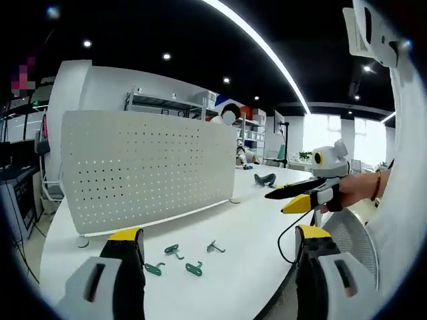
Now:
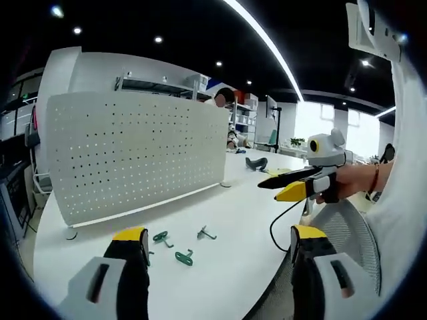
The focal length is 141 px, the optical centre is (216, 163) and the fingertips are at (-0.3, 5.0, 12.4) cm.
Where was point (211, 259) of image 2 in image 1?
[220, 271]
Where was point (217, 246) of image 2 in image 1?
[226, 259]
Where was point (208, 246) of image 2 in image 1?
[217, 259]
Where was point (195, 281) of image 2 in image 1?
[204, 290]
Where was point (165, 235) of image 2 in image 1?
[176, 247]
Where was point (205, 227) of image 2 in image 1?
[215, 241]
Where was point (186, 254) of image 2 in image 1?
[196, 265]
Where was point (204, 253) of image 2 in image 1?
[213, 265]
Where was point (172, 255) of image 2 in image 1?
[183, 266]
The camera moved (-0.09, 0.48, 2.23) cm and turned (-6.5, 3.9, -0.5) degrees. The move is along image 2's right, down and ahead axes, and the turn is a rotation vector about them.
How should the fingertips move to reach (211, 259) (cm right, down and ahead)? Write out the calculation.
Match in image 1: (220, 271)
Lens distortion: too large to triangulate
Depth: about 26.3 cm
Right of the camera: about -1.2 cm
Down from the camera: about 21.3 cm
Offset = (right, down, depth) - fingertips = (-1.2, 21.3, 26.3) - (-0.3, 5.0, 12.4) = (-0.9, 16.3, 13.9) cm
Would the fingertips close on that exact spot? no
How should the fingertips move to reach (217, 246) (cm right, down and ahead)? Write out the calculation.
Match in image 1: (226, 259)
Lens distortion: too large to triangulate
Depth: about 30.6 cm
Right of the camera: about 0.0 cm
Down from the camera: about 20.4 cm
Offset = (right, down, depth) - fingertips = (0.0, 20.4, 30.6) - (-0.3, 5.0, 12.4) = (0.3, 15.4, 18.2) cm
Would the fingertips close on that exact spot? no
